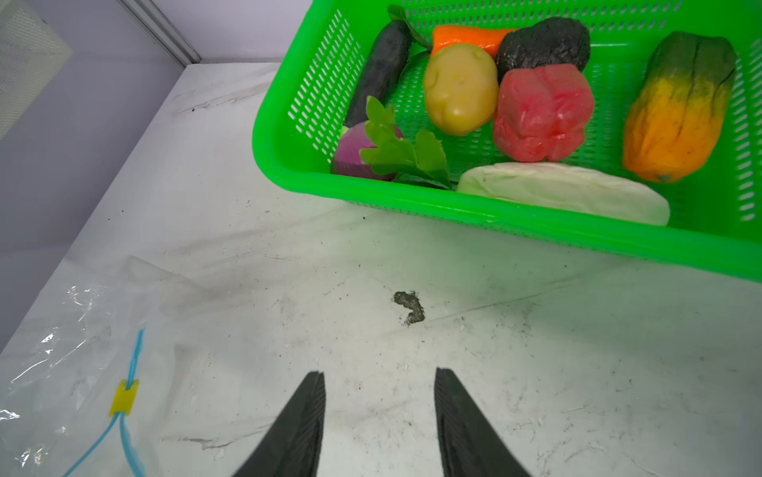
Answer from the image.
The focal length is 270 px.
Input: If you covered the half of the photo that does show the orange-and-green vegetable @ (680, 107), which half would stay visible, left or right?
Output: left
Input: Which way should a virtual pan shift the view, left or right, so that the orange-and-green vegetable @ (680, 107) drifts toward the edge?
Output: left
